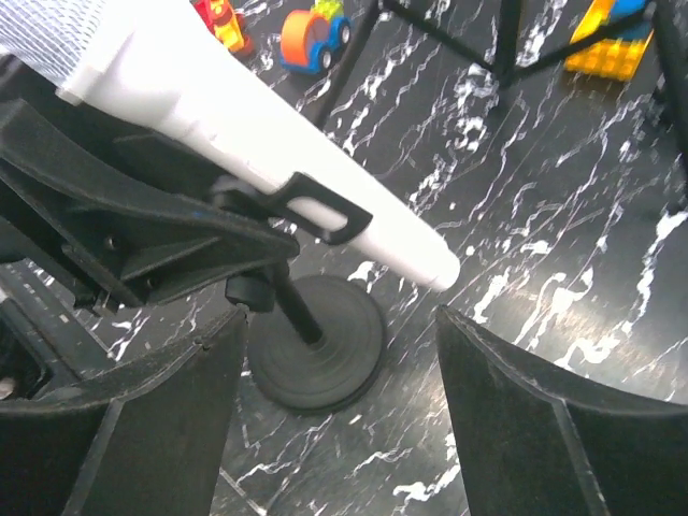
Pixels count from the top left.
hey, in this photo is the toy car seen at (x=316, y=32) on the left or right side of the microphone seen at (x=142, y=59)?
Right.
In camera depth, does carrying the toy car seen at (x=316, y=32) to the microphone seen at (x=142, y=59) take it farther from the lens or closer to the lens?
Closer.
